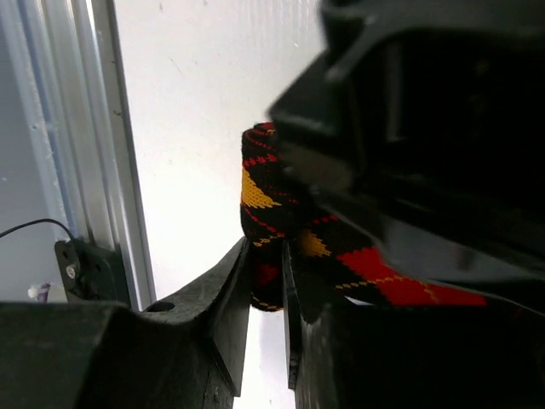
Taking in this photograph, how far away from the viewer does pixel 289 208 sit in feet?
0.408

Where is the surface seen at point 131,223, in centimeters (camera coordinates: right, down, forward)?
(-9.8, 1.4, 22.1)

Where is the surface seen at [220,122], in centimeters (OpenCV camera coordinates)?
(-2.9, -3.9, 16.3)

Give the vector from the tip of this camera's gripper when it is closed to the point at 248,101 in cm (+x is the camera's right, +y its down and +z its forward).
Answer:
(-0.9, -6.4, 0.3)

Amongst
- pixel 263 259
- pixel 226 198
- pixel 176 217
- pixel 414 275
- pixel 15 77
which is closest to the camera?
pixel 414 275

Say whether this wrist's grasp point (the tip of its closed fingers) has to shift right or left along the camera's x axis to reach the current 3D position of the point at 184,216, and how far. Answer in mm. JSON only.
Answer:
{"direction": "left", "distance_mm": 50}

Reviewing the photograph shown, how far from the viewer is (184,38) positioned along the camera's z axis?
15.9cm

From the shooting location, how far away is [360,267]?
125 millimetres

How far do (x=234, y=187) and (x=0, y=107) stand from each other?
0.694ft

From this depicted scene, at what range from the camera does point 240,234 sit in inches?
7.01

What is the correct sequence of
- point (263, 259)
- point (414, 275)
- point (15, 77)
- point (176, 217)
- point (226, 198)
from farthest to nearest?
point (15, 77) → point (176, 217) → point (226, 198) → point (263, 259) → point (414, 275)

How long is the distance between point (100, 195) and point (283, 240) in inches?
6.18

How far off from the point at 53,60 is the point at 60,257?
0.150m

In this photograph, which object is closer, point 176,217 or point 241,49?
point 241,49

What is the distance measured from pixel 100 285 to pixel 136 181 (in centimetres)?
9.8

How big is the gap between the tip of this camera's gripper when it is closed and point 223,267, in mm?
44

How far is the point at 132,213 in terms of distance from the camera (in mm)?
218

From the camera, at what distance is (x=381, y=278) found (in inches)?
4.84

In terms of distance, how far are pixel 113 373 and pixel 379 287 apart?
10.2 centimetres

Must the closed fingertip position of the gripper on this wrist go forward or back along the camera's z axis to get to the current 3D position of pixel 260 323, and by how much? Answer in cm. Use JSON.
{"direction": "forward", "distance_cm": 4.2}

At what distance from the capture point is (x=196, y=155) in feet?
0.579

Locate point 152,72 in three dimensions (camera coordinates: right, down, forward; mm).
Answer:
(-67, -68, 175)

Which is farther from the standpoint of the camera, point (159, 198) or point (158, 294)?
point (158, 294)

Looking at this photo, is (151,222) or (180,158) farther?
(151,222)

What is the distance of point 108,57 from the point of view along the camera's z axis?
18.8 cm

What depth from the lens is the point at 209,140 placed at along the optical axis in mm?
169

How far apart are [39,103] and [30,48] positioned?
0.033 meters
